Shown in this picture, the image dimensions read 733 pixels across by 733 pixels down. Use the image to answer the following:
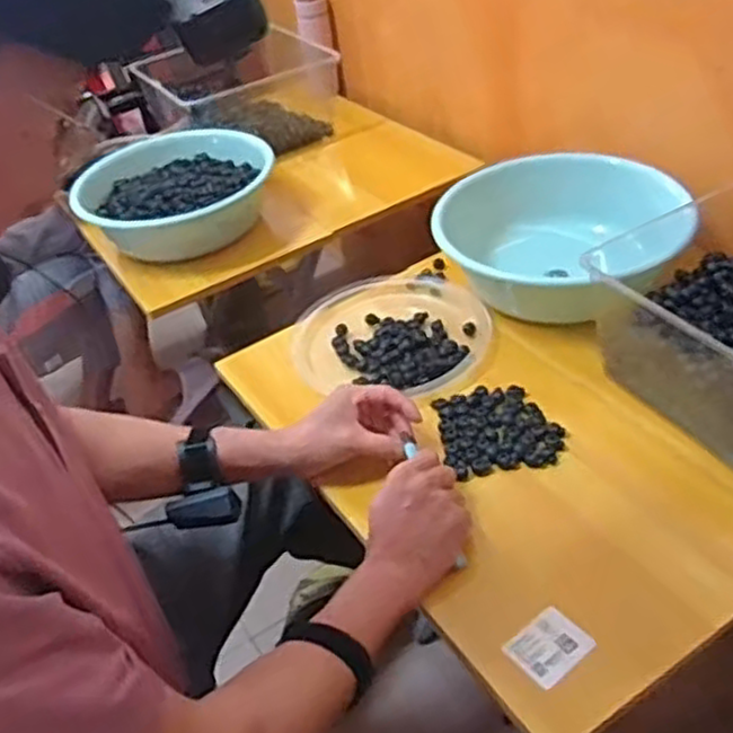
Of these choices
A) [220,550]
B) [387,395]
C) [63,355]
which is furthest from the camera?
[63,355]

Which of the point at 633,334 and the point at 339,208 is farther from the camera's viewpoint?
the point at 339,208

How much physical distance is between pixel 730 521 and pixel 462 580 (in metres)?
0.248

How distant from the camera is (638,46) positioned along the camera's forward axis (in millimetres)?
988

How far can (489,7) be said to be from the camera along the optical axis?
115.8cm

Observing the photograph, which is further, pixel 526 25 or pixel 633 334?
pixel 526 25

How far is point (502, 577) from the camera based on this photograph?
70.4cm

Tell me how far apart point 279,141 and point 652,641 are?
43.30 inches

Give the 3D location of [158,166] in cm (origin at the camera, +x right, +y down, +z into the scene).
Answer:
(-33.5, -32.3, 129.6)

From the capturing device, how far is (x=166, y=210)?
1.182m

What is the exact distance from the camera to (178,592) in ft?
2.923

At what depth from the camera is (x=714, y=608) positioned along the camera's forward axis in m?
0.661

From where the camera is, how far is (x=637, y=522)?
0.737 m

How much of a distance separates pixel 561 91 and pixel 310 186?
1.485 ft

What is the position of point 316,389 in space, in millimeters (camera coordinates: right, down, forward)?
(-57, 26, 918)

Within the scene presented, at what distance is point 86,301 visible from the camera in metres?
1.478

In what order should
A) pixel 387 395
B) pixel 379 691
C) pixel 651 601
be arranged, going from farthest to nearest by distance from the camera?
pixel 379 691
pixel 387 395
pixel 651 601

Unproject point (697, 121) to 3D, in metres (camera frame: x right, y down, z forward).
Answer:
(0.396, -0.293, 0.964)

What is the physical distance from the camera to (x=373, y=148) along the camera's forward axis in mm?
1452

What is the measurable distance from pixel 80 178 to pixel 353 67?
61.8 cm

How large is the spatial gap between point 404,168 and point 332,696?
1.019m

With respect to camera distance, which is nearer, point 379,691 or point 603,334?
point 603,334

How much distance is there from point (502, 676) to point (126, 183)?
94.9cm
